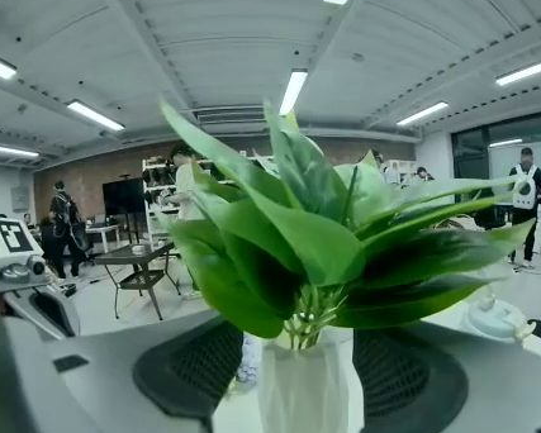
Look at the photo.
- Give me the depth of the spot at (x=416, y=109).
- 9.3ft
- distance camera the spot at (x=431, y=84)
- 6.8ft
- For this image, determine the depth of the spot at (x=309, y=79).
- 7.8ft
